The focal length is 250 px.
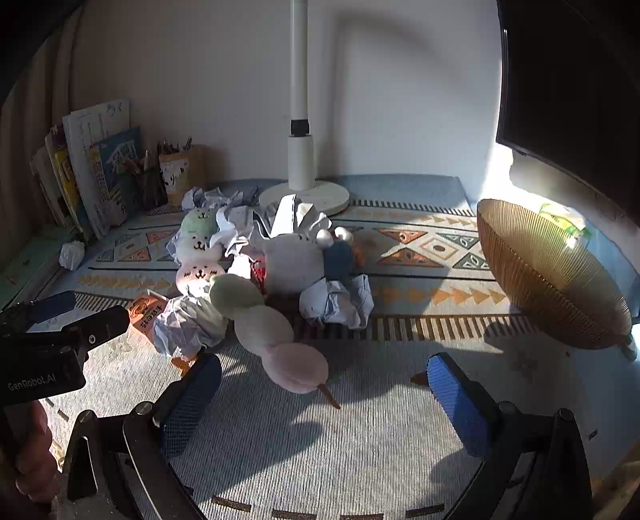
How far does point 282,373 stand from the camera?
137 mm

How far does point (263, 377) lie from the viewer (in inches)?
6.90

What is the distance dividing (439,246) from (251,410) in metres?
0.304

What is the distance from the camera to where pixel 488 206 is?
27.1 centimetres

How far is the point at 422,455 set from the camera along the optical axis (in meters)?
0.125

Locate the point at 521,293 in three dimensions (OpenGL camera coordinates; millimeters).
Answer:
(176, -8, -167)

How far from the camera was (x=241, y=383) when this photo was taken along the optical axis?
0.170 metres

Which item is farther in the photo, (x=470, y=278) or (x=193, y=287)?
(x=470, y=278)

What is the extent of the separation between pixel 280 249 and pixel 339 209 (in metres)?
0.215

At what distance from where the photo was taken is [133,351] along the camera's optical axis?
0.182 metres

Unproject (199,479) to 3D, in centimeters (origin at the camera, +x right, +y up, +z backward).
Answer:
(-8.2, -12.9, -10.9)

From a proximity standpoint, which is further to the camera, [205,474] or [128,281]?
[128,281]

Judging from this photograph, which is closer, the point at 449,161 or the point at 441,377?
the point at 441,377

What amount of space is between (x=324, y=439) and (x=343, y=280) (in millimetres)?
128

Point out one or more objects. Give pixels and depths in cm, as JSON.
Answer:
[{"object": "dango plush", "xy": [294, 370], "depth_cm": 13.9}]

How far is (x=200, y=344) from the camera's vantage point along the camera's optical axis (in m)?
0.173

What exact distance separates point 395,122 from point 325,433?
503 millimetres

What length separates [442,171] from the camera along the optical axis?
44.3 cm
